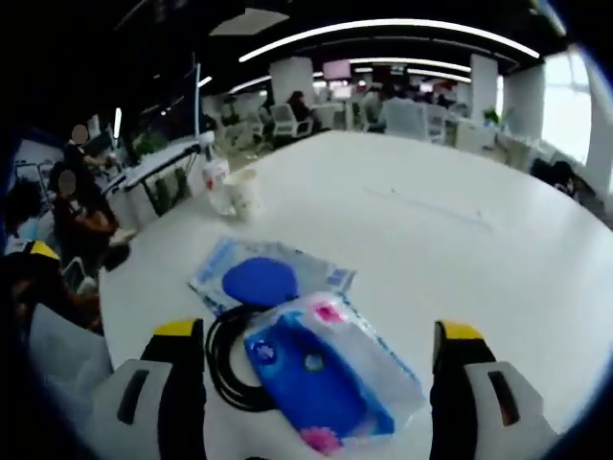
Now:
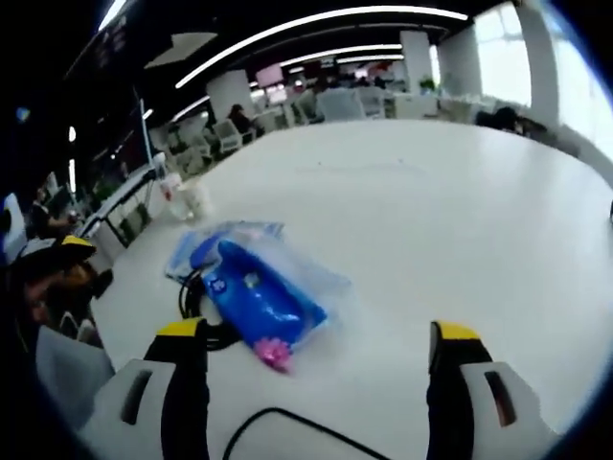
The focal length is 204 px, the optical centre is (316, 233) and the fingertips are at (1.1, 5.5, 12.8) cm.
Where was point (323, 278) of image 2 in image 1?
[403, 386]
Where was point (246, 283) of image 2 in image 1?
[306, 365]
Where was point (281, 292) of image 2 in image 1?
[347, 387]
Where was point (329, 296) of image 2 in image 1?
[403, 408]
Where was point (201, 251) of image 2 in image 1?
[241, 274]
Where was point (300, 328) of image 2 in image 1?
[356, 423]
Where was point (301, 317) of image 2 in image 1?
[361, 416]
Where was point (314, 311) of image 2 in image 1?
[381, 417]
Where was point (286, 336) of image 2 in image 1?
[339, 429]
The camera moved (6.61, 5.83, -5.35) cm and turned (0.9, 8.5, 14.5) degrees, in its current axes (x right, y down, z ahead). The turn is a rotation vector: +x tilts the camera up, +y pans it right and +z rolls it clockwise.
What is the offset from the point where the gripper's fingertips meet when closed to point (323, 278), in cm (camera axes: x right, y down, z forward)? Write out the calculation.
Match in image 1: (403, 386)
Lens distortion: too large to triangulate
Depth by eye: about 17.1 cm
Right of the camera = (x - centre x) * depth / focal length = (323 - 316) * 17.1 / 204 = 0.6 cm
Down from the camera = (y - centre y) * depth / focal length = (278 - 233) * 17.1 / 204 = 3.8 cm
From the fingertips = (right, down, depth) - fingertips = (0.6, 3.8, 17.1) - (1.1, 5.5, 12.8) = (-0.5, -1.7, 4.3) cm
Between the fingers? no
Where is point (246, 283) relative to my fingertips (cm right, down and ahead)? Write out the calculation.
Match in image 1: (306, 365)
Lens distortion: too large to triangulate
Depth by eye: about 18.9 cm
Right of the camera: about -6.9 cm
Down from the camera: about 4.9 cm
From the fingertips = (right, down, depth) - fingertips = (-6.9, 4.9, 18.9) - (1.1, 5.5, 12.8) = (-8.0, -0.6, 6.1) cm
Between the fingers? no
